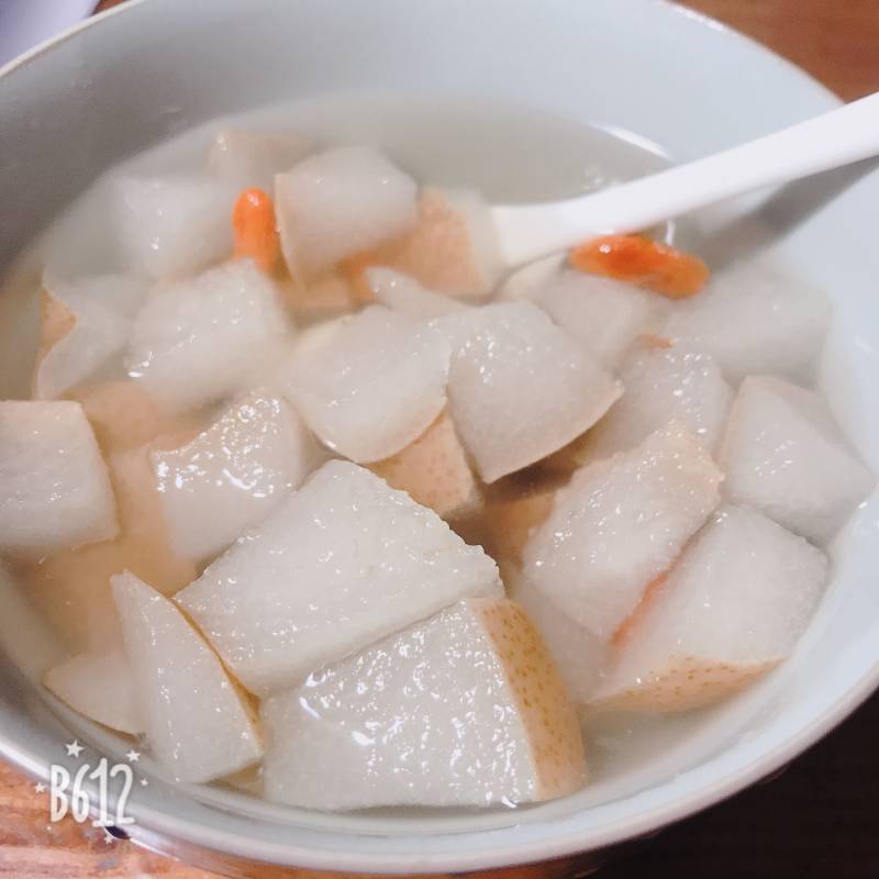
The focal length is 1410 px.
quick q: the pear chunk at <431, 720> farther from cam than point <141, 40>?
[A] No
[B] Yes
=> [A]
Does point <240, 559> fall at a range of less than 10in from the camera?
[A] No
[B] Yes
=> [B]
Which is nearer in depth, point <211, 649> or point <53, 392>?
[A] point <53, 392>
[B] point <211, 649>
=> [B]
